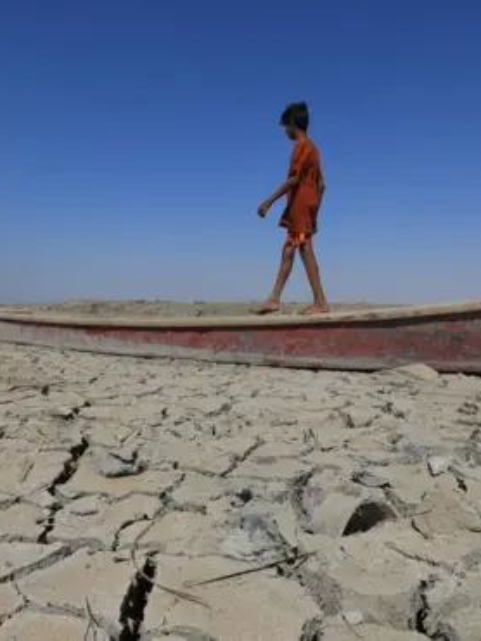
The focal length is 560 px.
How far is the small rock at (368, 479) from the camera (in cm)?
177.3
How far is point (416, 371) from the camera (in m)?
3.60
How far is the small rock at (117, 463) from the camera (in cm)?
189.5
